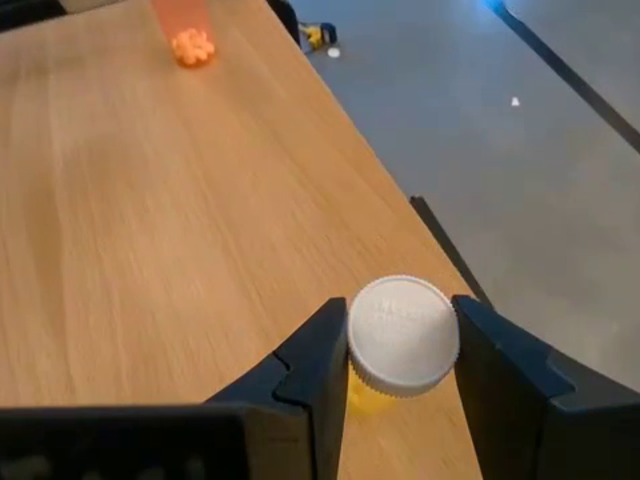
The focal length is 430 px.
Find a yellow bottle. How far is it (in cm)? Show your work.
Location: (403, 332)
Endpoints: (401, 276), (403, 396)
Apparent size = sqrt((403 - 401)^2 + (396 - 276)^2) = 120 px
Physical size: about 2.6 cm
Distance = focal length * physical size / apparent size = 430 * 2.6 / 120 = 9.3 cm
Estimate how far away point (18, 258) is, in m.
0.172
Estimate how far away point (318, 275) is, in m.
0.175
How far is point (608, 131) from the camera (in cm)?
157.1
